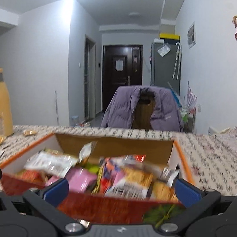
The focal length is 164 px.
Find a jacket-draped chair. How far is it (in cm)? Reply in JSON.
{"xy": [143, 110], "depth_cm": 120.9}
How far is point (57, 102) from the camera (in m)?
2.694
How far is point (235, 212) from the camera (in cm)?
5.6
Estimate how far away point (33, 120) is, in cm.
283.7
